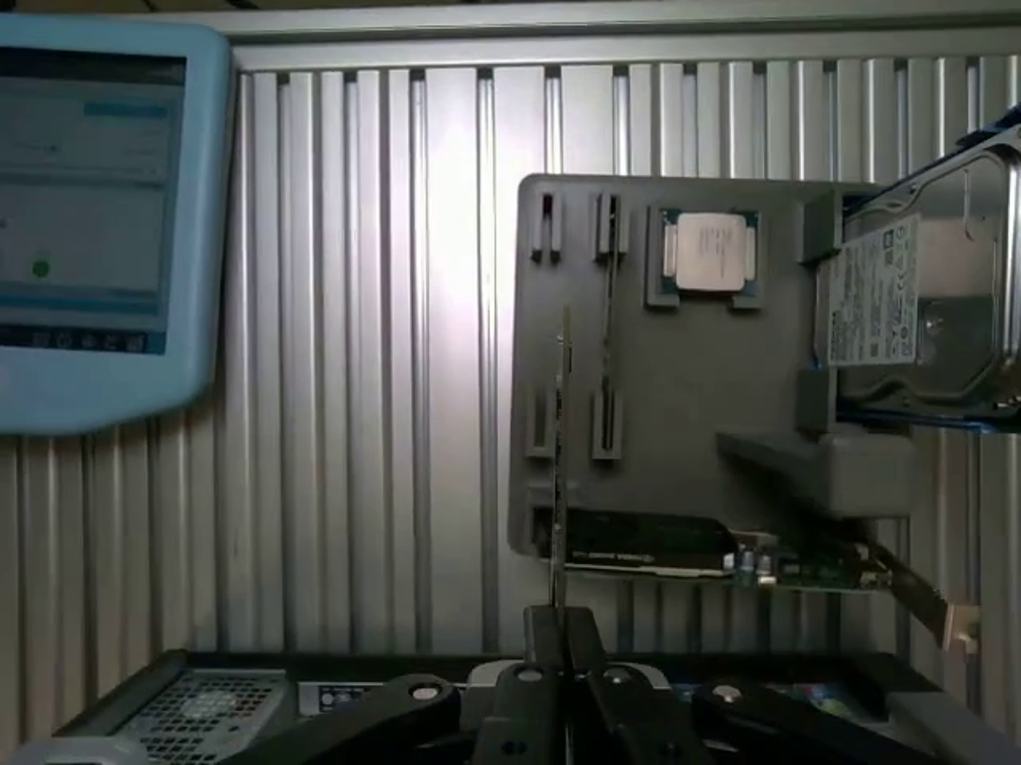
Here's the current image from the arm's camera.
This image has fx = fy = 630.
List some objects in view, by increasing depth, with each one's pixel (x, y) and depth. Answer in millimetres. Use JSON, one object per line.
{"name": "silver hard drive", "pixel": [918, 316], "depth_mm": 254}
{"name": "blue tablet device", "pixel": [115, 134], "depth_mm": 339}
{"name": "gray plastic tray", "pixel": [686, 372], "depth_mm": 355}

